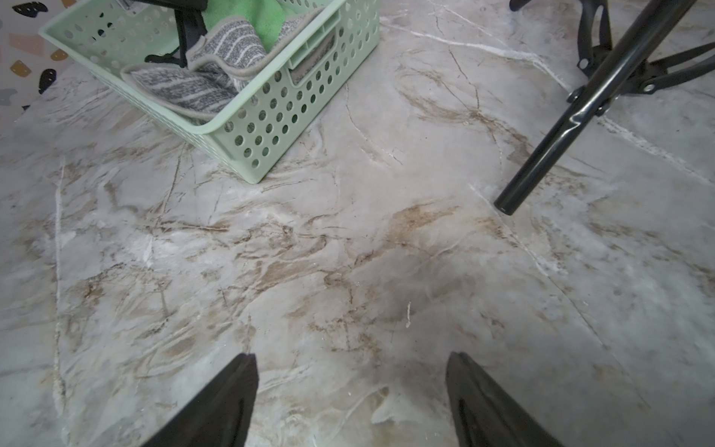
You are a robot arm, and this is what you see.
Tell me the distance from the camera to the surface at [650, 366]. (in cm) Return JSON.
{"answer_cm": 15.8}
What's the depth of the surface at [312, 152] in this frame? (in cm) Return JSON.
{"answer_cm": 26.4}
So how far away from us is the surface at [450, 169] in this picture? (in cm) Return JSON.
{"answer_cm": 23.3}
